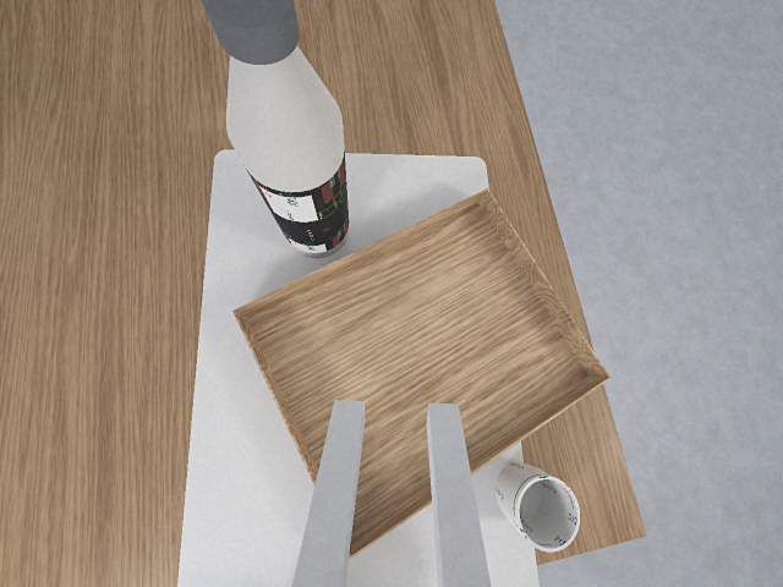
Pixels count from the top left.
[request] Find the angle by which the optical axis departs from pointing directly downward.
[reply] 14 deg
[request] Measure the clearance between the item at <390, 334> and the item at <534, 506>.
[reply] 1.9 cm
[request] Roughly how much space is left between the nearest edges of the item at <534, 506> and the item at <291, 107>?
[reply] 23.5 cm
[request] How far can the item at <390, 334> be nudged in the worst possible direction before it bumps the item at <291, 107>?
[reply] 1.5 cm
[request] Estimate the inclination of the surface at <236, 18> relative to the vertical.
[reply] 90 deg
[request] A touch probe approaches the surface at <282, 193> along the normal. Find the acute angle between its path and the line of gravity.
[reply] 90 deg
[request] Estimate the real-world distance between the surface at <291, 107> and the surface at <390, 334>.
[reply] 18.8 cm
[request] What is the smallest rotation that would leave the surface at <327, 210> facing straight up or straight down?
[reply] 90 deg
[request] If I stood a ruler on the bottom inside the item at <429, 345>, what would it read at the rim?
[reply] 2.3 cm
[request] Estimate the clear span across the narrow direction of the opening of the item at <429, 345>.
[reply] 19.4 cm
